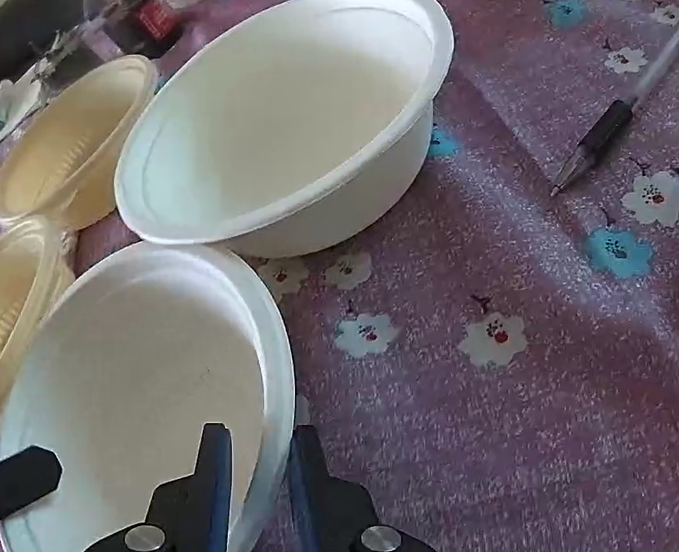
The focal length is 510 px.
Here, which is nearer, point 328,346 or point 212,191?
point 328,346

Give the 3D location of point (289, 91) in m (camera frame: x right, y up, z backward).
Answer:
(-0.022, 0.090, -0.238)

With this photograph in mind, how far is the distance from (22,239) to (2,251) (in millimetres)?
22

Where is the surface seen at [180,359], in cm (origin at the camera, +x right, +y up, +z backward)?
(-5.6, -2.9, -17.2)

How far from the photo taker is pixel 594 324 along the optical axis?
142 millimetres

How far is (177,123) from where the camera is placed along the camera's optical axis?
0.229 meters

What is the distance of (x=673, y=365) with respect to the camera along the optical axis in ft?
0.409

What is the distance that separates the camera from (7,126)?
0.558 m

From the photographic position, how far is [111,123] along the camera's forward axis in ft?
1.113

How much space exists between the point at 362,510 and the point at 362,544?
1.3cm

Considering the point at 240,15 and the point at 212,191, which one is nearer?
the point at 212,191

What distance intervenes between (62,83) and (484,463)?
1.567 feet

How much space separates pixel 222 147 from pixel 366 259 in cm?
9.6

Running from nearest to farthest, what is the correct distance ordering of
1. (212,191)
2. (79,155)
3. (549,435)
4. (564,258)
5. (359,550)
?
(359,550)
(549,435)
(564,258)
(212,191)
(79,155)

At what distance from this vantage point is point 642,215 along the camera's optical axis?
0.154 meters

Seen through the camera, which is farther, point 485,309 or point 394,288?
point 394,288

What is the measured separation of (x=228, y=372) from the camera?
0.159m

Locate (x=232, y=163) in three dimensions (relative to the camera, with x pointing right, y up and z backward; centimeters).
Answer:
(-5.0, 5.4, -23.5)

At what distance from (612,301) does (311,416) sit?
0.346ft

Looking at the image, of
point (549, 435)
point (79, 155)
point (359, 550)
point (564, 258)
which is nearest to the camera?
point (359, 550)

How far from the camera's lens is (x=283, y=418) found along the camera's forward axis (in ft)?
0.387

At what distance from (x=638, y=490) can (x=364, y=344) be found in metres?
0.102

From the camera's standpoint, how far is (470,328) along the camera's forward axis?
16.1 cm
